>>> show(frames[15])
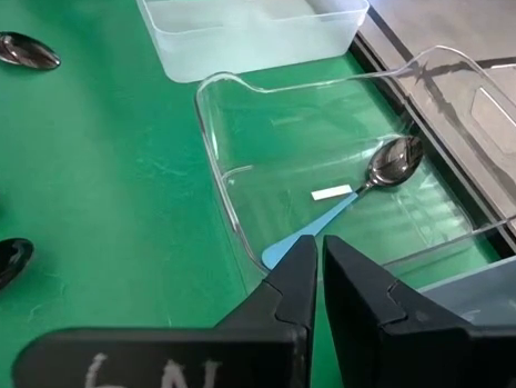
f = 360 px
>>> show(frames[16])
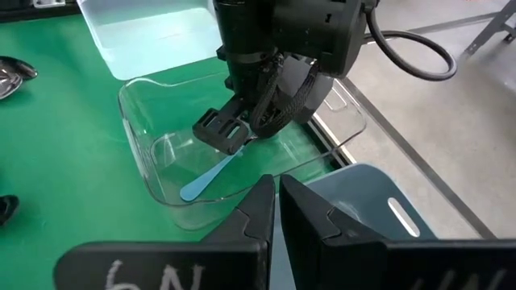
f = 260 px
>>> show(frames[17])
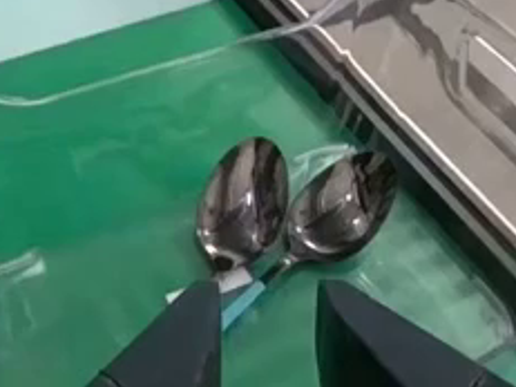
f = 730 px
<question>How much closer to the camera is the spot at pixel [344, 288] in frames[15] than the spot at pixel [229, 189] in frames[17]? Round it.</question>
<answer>0.25 meters.</answer>
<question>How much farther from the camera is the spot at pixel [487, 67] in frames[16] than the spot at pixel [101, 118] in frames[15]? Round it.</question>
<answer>1.75 meters.</answer>
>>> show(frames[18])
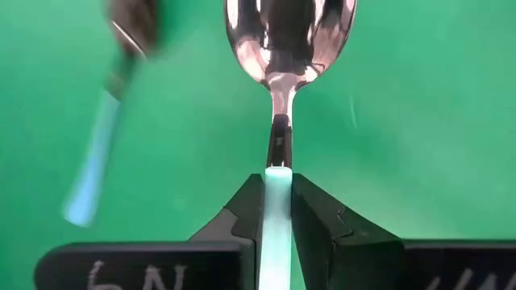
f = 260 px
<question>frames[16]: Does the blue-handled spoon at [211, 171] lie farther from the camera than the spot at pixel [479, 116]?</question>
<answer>No.</answer>
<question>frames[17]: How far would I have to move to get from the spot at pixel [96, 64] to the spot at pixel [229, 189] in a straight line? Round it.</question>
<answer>About 0.14 meters.</answer>
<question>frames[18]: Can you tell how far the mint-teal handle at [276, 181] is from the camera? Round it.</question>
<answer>About 0.10 meters.</answer>
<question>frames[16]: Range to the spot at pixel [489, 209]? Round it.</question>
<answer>About 1.37 meters.</answer>
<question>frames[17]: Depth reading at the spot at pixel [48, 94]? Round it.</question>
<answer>About 0.40 meters.</answer>
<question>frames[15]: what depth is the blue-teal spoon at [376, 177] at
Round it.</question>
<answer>About 0.34 meters.</answer>
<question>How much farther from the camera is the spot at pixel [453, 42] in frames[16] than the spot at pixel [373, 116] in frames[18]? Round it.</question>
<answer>2.09 meters.</answer>
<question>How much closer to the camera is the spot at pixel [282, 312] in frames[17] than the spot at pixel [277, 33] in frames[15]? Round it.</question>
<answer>0.07 meters.</answer>
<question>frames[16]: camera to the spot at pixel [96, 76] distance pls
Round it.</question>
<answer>About 0.43 meters.</answer>
